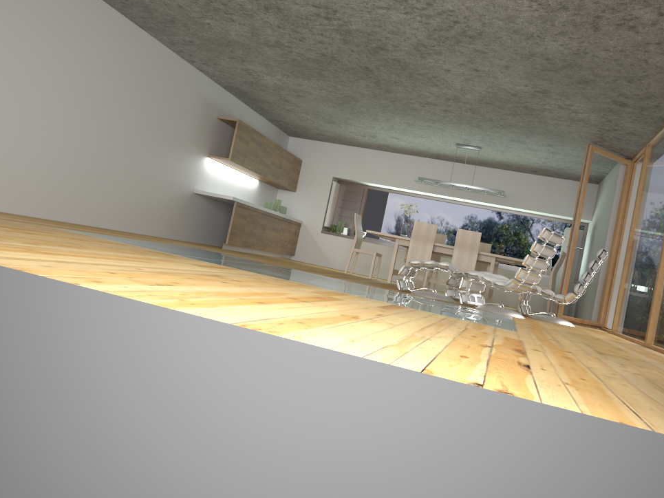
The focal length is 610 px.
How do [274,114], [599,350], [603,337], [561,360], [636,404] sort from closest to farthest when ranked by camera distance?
1. [636,404]
2. [561,360]
3. [599,350]
4. [603,337]
5. [274,114]

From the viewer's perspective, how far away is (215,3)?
19.6 feet

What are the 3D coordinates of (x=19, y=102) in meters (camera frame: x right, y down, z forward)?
(-2.99, -1.41, 5.82)

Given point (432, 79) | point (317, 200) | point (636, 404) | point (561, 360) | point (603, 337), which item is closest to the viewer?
point (636, 404)

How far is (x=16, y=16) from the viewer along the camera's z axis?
559 cm

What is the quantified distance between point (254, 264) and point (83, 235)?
5.78 ft

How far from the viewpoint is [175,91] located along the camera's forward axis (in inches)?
325

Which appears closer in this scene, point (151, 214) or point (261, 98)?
point (151, 214)

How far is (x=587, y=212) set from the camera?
8221 mm

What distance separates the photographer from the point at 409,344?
6.76ft

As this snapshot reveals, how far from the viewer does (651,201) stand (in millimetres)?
6876

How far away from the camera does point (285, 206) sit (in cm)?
1233

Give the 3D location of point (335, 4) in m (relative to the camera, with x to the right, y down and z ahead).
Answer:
(0.03, -2.19, 5.40)

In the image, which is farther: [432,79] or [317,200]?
[317,200]

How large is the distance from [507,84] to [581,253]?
9.55 feet

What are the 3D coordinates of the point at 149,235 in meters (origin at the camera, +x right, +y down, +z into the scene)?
(-2.49, -0.18, 8.36)

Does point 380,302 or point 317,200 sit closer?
point 380,302

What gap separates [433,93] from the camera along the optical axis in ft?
24.4

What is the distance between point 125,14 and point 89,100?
3.62ft

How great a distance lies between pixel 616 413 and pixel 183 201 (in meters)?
8.10

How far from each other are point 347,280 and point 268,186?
530 cm

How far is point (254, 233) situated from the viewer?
1011 cm

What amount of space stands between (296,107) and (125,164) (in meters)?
3.19
